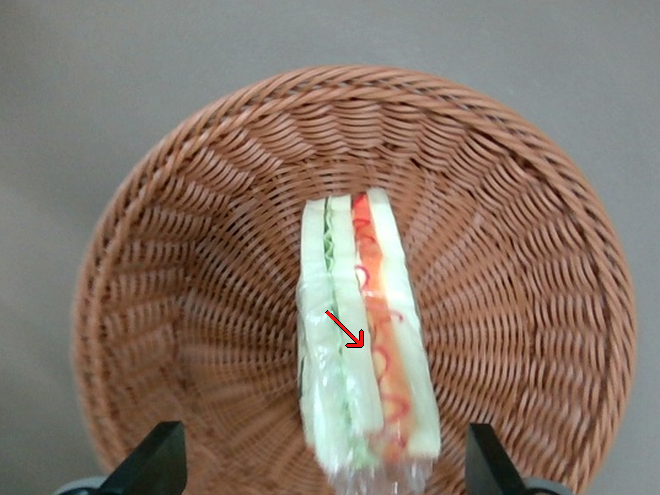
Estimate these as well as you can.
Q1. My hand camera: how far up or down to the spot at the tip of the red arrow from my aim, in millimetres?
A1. 17 millimeters up.

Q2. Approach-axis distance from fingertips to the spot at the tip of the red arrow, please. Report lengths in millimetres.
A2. Approximately 43 millimeters.

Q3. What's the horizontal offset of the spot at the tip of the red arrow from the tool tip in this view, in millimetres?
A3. 11 millimeters to the right.

